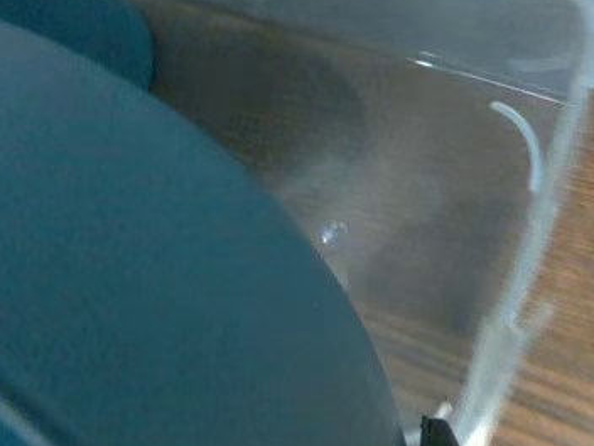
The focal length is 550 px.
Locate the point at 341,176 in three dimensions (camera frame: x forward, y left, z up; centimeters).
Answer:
(24.5, -2.1, 2.0)

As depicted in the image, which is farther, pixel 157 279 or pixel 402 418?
pixel 402 418

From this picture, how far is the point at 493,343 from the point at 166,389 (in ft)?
0.578

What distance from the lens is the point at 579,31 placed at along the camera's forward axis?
195 millimetres

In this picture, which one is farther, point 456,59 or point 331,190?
point 331,190

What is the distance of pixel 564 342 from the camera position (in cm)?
19.2

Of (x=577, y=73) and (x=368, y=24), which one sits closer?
(x=577, y=73)

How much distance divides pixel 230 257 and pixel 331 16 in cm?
20.9

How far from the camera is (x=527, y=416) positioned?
196 millimetres

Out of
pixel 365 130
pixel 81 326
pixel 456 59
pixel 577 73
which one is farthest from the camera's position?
pixel 365 130

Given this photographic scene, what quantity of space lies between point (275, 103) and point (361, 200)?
0.065 meters

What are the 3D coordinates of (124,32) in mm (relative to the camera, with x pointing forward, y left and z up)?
(289, 82, 92)

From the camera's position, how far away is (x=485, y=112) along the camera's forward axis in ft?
0.693

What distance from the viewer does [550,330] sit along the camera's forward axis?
0.194m

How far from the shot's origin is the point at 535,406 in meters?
0.195

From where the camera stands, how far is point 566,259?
194 mm

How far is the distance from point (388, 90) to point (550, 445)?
0.517 ft

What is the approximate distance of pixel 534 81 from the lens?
0.662 ft

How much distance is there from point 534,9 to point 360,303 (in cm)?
13.8

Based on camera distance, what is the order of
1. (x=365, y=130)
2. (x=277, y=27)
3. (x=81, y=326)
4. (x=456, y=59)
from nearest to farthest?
(x=81, y=326) < (x=456, y=59) < (x=365, y=130) < (x=277, y=27)

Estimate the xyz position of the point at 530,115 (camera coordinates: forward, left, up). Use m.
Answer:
(0.202, -0.090, 0.042)

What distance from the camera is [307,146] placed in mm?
255

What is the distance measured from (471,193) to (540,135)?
0.112 feet
